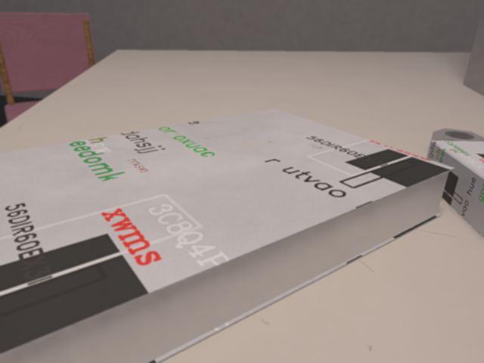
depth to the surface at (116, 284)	10.9 centimeters
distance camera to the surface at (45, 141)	30.7 centimeters
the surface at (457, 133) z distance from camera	29.8 centimeters
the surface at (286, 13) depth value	300.5 centimeters
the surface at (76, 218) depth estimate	14.2 centimeters
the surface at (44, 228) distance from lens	13.5 centimeters
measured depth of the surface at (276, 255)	13.6 centimeters
